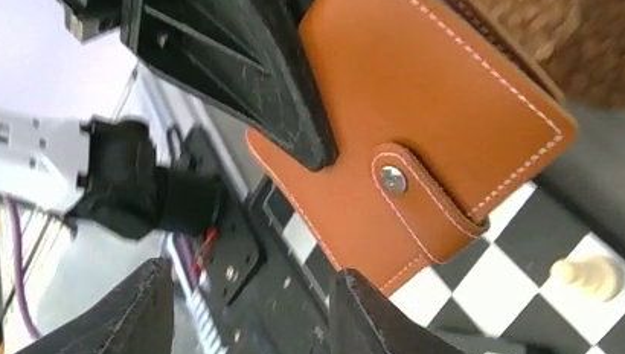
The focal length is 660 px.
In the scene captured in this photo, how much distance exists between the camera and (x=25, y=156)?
47.7 centimetres

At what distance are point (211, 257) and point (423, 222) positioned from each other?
0.429m

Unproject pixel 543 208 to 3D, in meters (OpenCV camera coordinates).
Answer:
(0.112, 0.015, 0.329)

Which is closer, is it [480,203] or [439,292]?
[480,203]

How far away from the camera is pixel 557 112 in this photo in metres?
0.160

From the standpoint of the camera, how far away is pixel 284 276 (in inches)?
20.58

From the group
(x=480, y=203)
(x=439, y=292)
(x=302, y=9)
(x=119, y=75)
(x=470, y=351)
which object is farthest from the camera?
(x=119, y=75)

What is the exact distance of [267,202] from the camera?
56.0cm

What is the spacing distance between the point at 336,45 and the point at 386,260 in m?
0.071

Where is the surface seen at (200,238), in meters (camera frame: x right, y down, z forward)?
(-0.107, 0.058, 0.617)

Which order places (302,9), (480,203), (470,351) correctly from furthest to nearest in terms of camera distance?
(470,351)
(302,9)
(480,203)

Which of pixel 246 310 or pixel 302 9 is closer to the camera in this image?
pixel 302 9

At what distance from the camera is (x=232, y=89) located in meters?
0.229

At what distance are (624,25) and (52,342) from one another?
0.987 ft

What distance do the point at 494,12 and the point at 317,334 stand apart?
250 mm

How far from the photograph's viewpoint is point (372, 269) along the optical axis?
0.224m

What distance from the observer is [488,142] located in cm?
17.6

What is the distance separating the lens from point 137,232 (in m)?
0.554

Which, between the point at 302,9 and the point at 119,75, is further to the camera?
the point at 119,75

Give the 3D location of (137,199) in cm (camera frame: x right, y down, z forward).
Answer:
(-14.5, 1.8, 53.5)

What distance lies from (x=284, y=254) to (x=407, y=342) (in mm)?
438

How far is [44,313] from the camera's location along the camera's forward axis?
931mm

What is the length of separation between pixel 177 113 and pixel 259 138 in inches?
20.21
